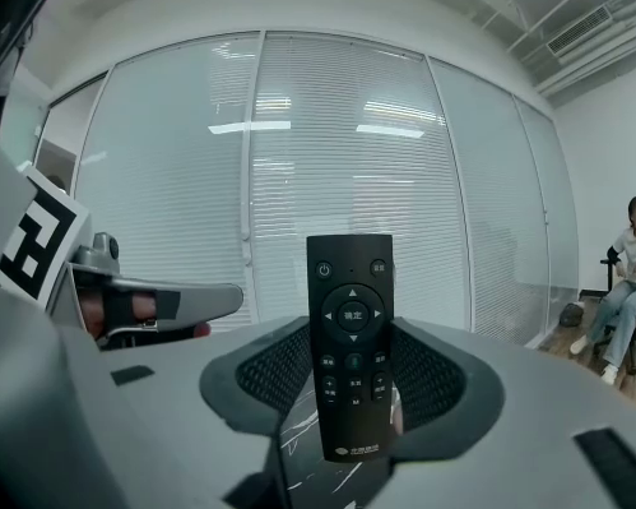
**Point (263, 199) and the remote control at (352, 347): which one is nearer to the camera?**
The remote control at (352, 347)

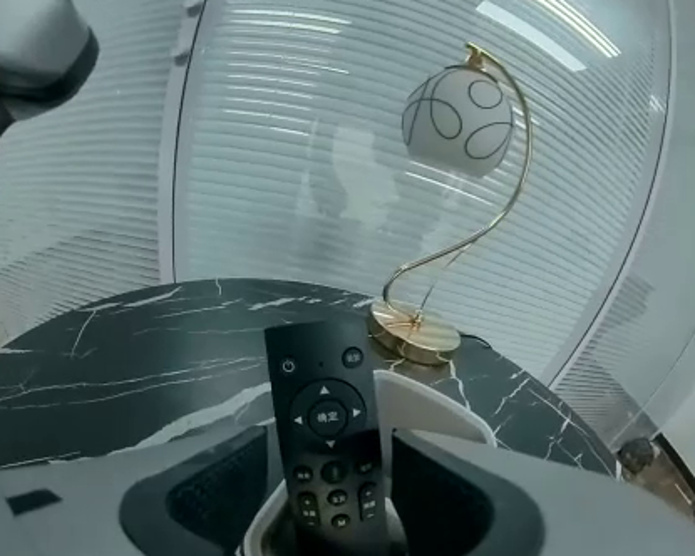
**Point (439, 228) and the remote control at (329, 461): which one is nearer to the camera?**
The remote control at (329, 461)

